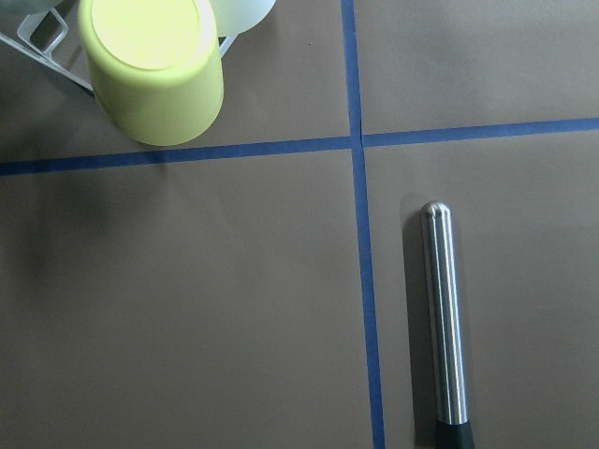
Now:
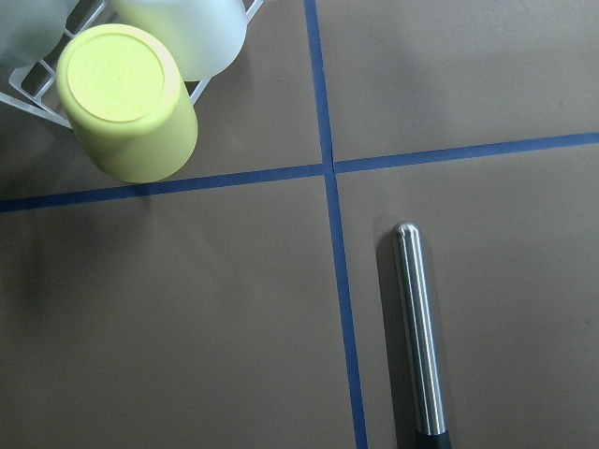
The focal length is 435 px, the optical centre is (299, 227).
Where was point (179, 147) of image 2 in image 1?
[205, 107]
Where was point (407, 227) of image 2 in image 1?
[438, 207]
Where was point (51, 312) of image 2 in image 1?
[57, 284]
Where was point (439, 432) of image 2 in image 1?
[461, 422]
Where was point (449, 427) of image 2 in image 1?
[471, 417]
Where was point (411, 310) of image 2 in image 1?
[437, 294]
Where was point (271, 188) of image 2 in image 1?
[295, 160]
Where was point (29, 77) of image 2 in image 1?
[38, 30]
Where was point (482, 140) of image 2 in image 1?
[520, 118]
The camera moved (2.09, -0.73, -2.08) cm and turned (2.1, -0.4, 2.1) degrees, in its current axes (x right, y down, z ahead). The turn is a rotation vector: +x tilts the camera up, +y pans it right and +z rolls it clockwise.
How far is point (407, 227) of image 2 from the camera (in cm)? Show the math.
In image 1: (438, 207)
Lens distortion: small
Without the rotation = (438, 207) rotated by (-2.1, 0.4, -2.1) degrees = (441, 218)
Shift in x = 441 - 407 = 34 px
Pixels from centre = 441 - 299 = 142 px
Depth = (focal length * move right - pixels from centre * move ahead) / shift = (435 * 2.09 - 142 * (-2.08)) / 34 = (909.15 - (-295.36)) / 34 = 1204.51 / 34 = 35.4 cm
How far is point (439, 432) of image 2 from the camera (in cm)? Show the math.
In image 1: (461, 422)
Lens distortion: small
Without the rotation = (461, 422) rotated by (-2.1, 0.4, -2.1) degrees = (475, 436)
Shift in x = 475 - 439 = 36 px
Pixels from centre = 475 - 299 = 176 px
Depth = (focal length * move right - pixels from centre * move ahead) / shift = (435 * 2.09 - 176 * (-2.08)) / 36 = (909.15 - (-366.08)) / 36 = 1275.23 / 36 = 35.4 cm
